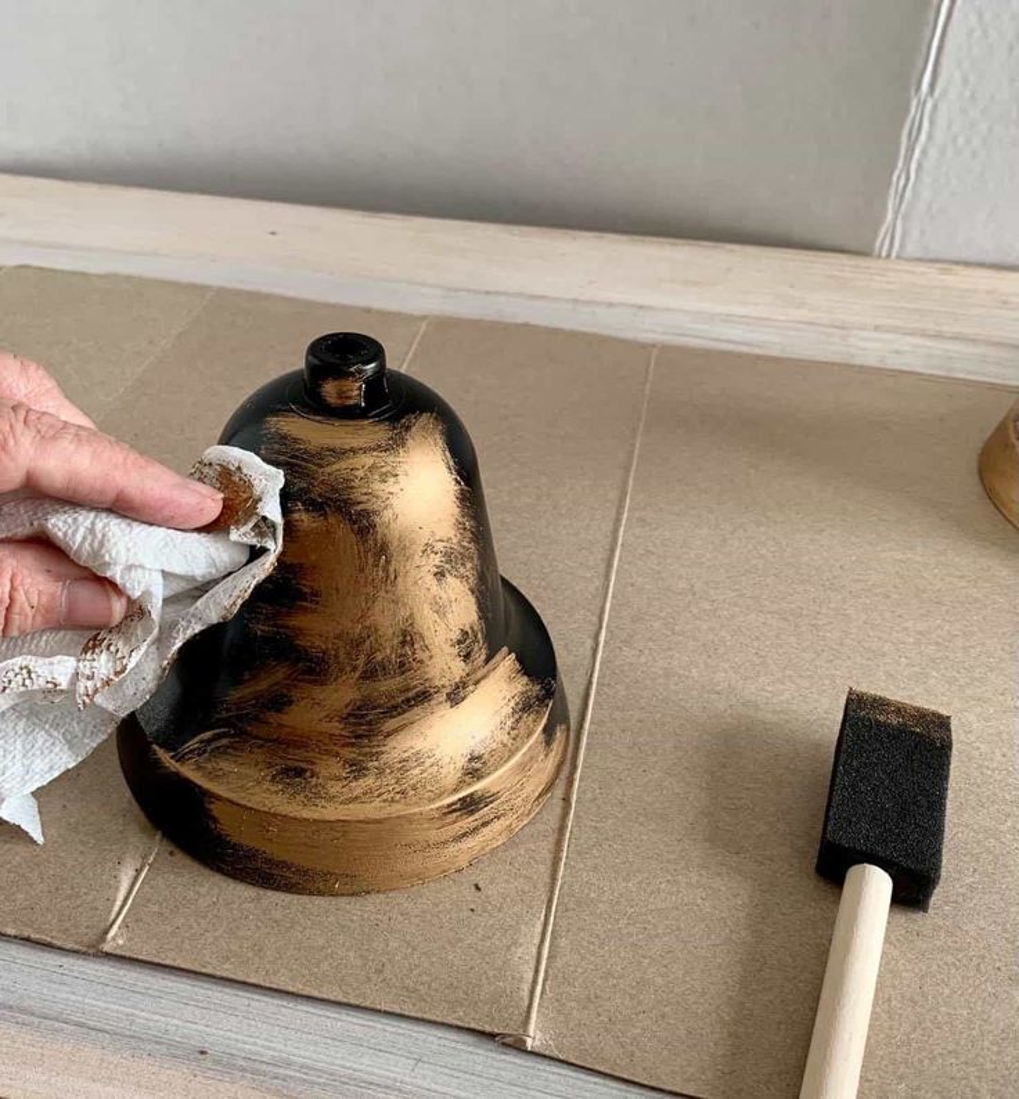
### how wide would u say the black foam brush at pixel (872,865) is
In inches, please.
1 in

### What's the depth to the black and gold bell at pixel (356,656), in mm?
437 mm

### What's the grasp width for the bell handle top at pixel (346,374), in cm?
2 cm

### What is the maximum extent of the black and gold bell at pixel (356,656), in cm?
13 cm

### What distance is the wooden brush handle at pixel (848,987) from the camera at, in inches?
17 in

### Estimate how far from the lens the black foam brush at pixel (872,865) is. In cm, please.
45 cm

